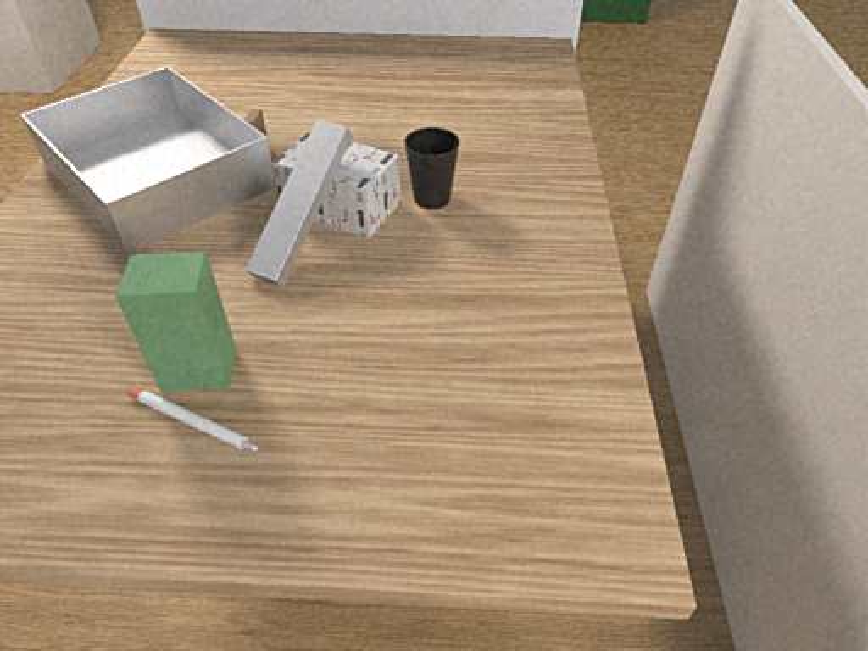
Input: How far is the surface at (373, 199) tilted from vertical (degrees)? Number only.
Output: 1
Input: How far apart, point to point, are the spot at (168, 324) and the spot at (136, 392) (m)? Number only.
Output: 0.095
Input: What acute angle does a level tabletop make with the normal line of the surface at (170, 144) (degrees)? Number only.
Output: 90
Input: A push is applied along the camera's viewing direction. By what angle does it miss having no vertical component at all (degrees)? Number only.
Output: 46
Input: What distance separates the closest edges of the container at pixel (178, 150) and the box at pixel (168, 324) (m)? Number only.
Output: 0.178
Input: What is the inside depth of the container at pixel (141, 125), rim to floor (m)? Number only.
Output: 0.072
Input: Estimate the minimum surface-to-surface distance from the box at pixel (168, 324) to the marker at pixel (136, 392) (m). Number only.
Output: 0.008
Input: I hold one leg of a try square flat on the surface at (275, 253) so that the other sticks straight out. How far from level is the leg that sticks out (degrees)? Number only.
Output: 59
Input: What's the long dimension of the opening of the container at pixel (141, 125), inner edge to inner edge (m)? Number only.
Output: 0.260
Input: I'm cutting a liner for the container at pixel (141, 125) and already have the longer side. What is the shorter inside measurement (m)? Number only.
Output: 0.204
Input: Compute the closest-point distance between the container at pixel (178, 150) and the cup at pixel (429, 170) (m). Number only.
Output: 0.174
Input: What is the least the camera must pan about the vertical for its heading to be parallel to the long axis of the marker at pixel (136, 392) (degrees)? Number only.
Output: 64
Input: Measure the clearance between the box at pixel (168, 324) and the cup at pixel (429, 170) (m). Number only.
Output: 0.295
